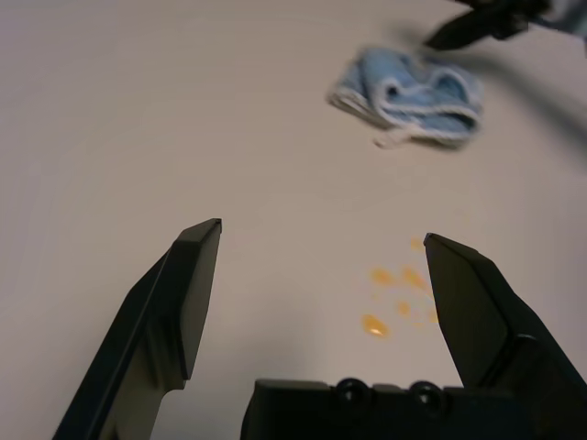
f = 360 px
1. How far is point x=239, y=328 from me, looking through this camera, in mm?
239
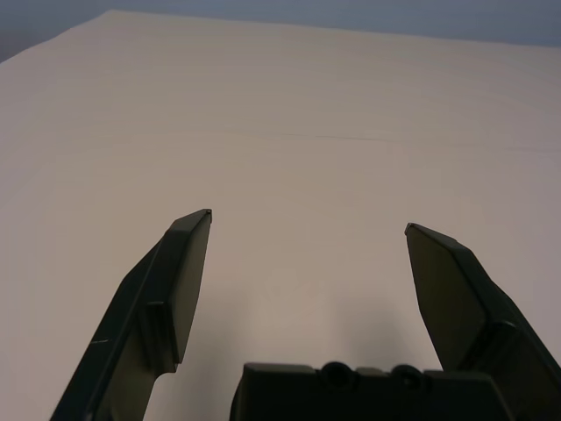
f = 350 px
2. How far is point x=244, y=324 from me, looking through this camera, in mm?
170
